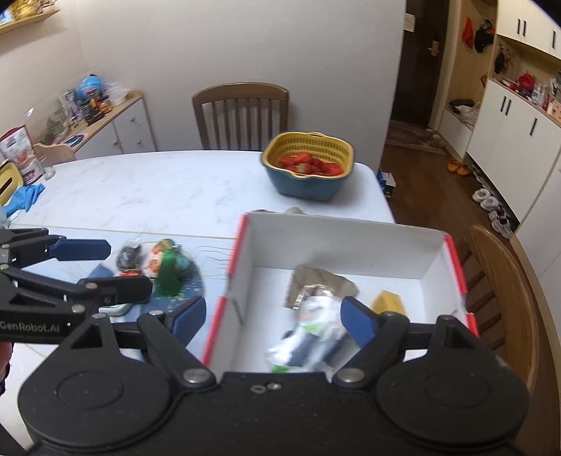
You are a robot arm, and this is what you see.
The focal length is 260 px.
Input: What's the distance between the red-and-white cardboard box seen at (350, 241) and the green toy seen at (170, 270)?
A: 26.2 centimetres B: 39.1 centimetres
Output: A
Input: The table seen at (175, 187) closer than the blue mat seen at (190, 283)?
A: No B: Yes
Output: A
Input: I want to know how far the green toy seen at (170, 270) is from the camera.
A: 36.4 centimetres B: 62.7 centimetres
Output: A
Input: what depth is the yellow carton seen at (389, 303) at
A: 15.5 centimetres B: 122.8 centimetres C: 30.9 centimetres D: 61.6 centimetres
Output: C
